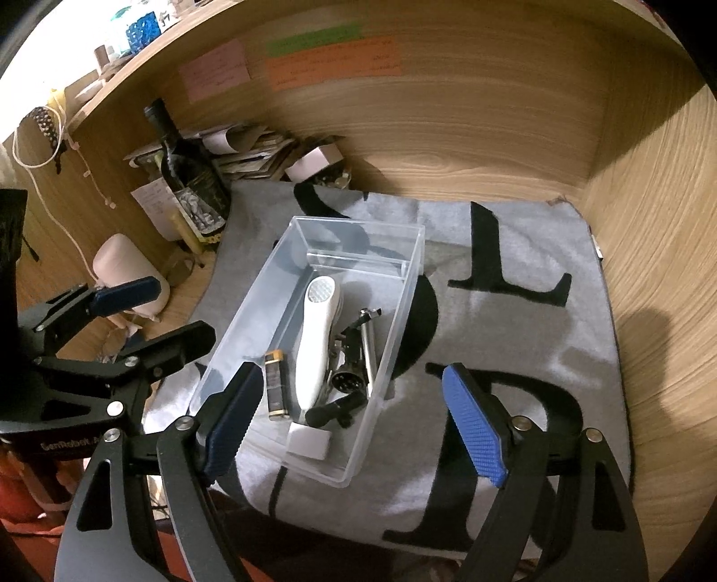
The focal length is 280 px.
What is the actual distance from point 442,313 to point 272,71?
439mm

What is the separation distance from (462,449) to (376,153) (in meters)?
0.44

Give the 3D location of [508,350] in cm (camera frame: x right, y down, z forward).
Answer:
(16.8, 5.6, 26.1)

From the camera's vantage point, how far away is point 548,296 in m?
0.28

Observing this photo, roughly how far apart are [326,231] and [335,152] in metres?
0.17

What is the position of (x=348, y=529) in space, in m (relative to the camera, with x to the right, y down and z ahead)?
(-0.004, 0.213, 0.189)

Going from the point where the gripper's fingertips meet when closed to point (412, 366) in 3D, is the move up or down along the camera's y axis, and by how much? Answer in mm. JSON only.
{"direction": "down", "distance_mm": 34}

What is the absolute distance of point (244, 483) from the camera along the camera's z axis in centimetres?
22.8

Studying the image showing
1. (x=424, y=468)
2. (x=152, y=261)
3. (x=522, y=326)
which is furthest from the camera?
(x=152, y=261)

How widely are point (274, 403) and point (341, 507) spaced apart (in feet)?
0.42

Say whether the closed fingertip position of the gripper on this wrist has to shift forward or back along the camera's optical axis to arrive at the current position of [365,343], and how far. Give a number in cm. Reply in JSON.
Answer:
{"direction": "forward", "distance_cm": 15.5}

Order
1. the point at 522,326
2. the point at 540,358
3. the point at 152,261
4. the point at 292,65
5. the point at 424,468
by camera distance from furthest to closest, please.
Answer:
1. the point at 152,261
2. the point at 292,65
3. the point at 522,326
4. the point at 540,358
5. the point at 424,468

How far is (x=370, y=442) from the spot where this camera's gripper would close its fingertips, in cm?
15.0

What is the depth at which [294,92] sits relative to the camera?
0.34 m

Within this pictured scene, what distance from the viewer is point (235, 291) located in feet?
1.26

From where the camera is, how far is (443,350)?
27.9cm

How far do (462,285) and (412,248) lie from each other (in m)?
0.08

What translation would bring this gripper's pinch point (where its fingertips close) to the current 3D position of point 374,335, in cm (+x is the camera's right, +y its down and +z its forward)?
(2.4, 0.5, 17.6)

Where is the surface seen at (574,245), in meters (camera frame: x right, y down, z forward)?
(0.328, -0.079, 0.306)

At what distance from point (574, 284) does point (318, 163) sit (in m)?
0.40

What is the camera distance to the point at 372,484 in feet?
0.70

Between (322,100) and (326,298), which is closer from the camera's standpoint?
(326,298)

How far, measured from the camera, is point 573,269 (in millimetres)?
292

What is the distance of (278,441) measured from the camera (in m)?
0.25

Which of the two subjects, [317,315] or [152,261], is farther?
[152,261]

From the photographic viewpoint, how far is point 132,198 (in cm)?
36.9

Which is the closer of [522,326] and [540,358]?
[540,358]
